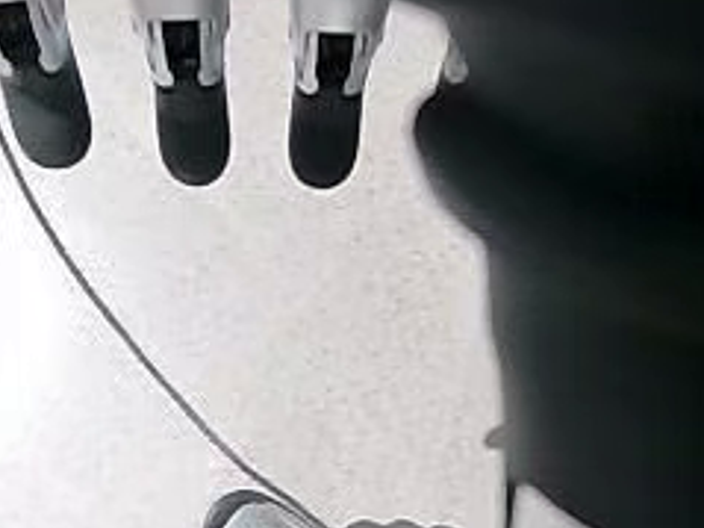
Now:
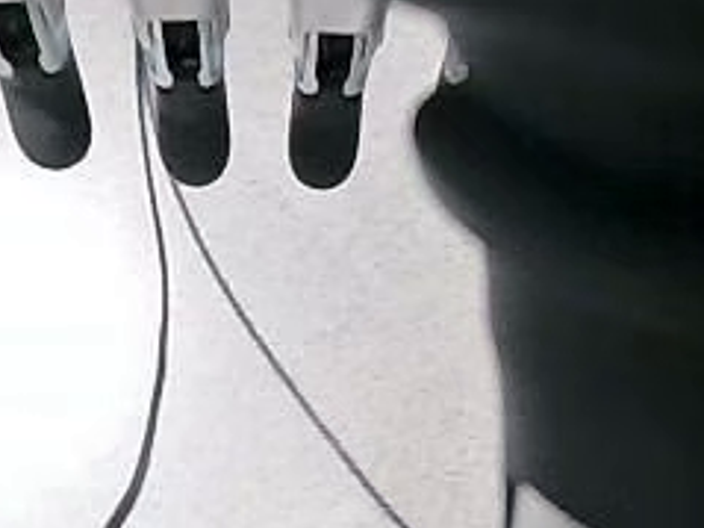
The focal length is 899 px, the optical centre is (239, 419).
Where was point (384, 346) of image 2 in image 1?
[243, 286]
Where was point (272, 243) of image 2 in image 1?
[126, 187]
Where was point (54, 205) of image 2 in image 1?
out of view
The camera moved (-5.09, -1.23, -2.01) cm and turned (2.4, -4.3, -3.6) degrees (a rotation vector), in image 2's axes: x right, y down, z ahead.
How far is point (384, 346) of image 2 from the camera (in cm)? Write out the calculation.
Same point in image 1: (243, 286)
Lens distortion: small
With the camera's turn undone = (243, 286) rotated by (-2.4, 4.3, 3.6) degrees = (318, 326)
Parallax in x = 318 − 384 = -66 px
Pixels from centre = 318 − 239 = 79 px
Depth = (focal length × move right − pixels from centre × move ahead) / parallax = (899 × (-5.09) − 79 × (-2.01)) / (-66) = (-4575.91 − (-158.79)) / (-66) = -4417.12 / (-66) = 66.9 cm
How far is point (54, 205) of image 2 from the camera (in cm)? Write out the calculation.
Same point in image 1: out of view, so can't triangulate
Estimated depth ≈ 69.0 cm
